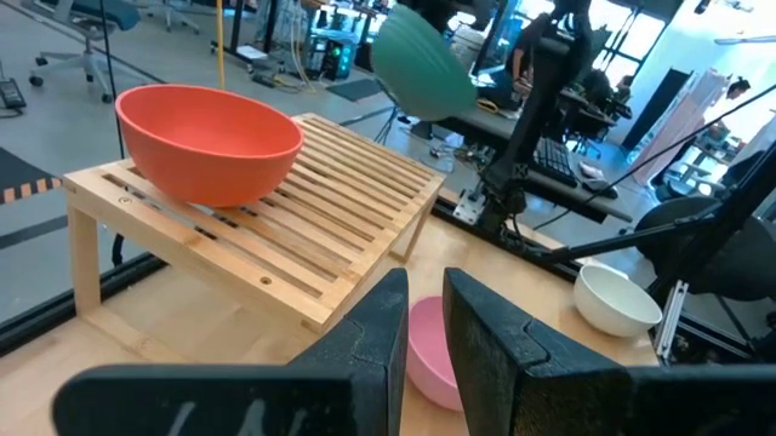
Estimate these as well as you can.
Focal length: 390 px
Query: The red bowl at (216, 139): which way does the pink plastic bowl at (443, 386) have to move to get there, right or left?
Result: Left
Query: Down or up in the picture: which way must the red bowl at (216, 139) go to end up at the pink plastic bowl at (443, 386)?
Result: Down
